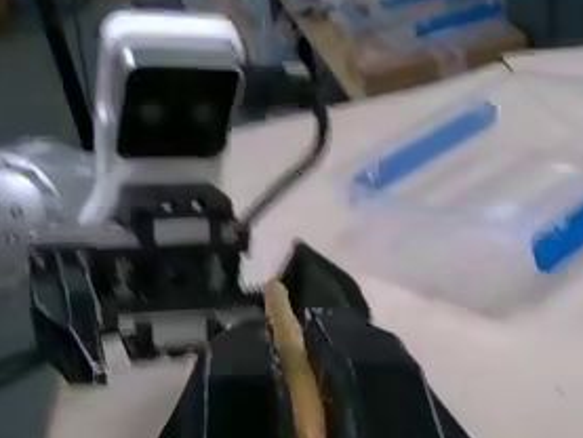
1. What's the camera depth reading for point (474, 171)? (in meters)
0.591
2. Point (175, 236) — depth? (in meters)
0.293
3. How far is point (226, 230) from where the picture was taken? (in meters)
0.301
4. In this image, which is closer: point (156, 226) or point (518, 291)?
point (156, 226)
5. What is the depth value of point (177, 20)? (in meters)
0.270
